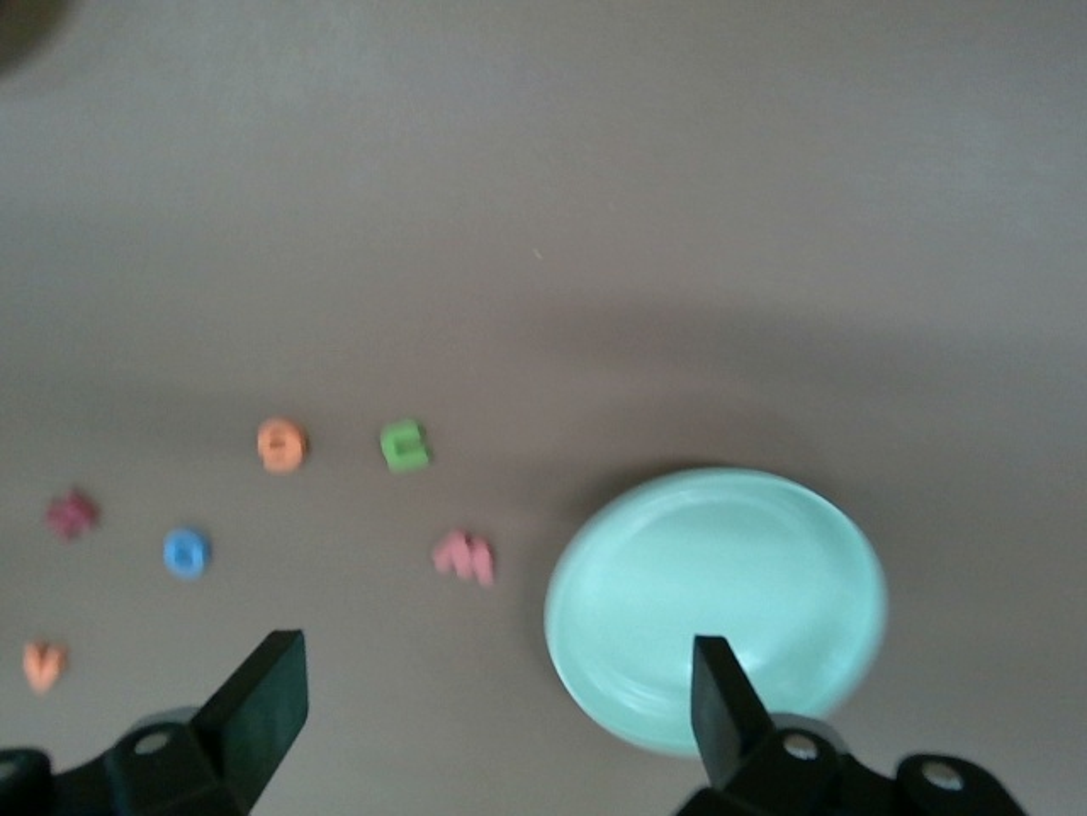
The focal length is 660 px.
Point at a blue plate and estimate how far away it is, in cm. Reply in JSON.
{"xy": [741, 556], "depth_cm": 39.4}
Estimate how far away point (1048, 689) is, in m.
0.43
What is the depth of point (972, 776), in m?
0.09
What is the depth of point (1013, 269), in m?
0.34
